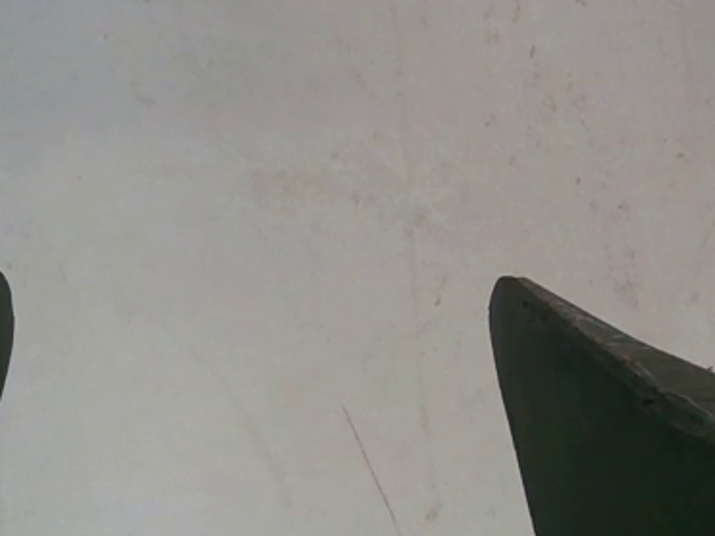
[request] In terms of distance to the camera, which is greater: the spot at (613, 438) or the spot at (155, 513)?
[reply] the spot at (155, 513)
[request] is the spot at (29, 338) closer than 140 mm to the camera
[reply] no
[request] How far back is the spot at (457, 220) relative to the spot at (149, 442), as seen by the camera? I need it in mm. A rough figure will do.
[reply] about 51 mm
[request] The spot at (191, 353) to the spot at (613, 438), how far? I need it in mm. A rough figure will do.
[reply] about 240 mm
[request] How far is the spot at (108, 502) from where the picture was taken? I need it in mm. A rough figure will do.
[reply] about 313 mm
[request] How far away does the spot at (191, 353) sit from the point where this was shot? I need it in mm. A rough figure will do.
[reply] about 324 mm
